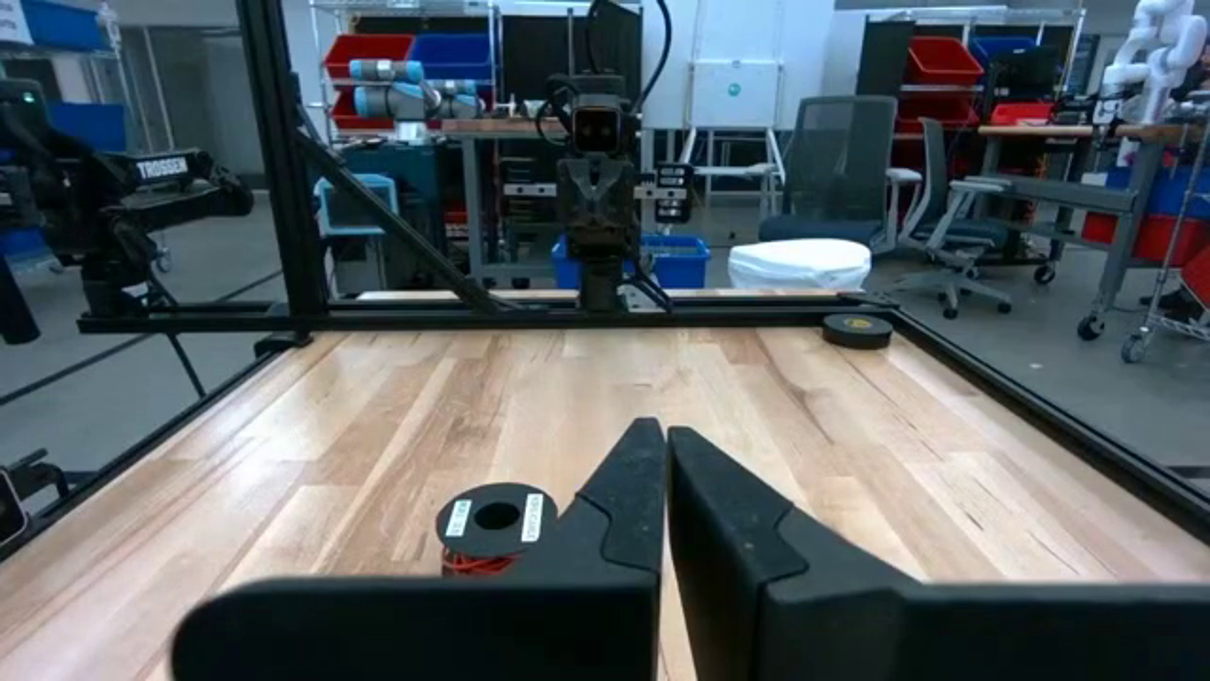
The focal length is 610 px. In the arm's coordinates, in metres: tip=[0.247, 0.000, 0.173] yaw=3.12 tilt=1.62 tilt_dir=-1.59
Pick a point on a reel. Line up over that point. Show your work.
Reel: at (496, 526)
Going straight down, the gripper lands: below the image
Offset right in the image ≈ -0.077 m
Offset up in the image ≈ 0.201 m
Image right, in the arm's axes = (cos(yaw), sin(yaw)) = (cos(3.12), sin(3.12)) = (-1.000, 0.022)
Image up, in the arm's axes = (-sin(yaw), cos(yaw)) = (-0.022, -1.000)
Move = offset right × image right + offset up × image up = -0.077 × (-1.000, 0.022) + 0.201 × (-0.022, -1.000) = (0.073, -0.203) m
Target = tip + move = (0.247, 0.000) + (0.073, -0.203) = (0.320, -0.203) m
Length of the move = √(0.073² + (-0.203)²) = 0.216 m
Lined up before the move (within 0.02 m)? 0.216 ≥ 0.02, so no
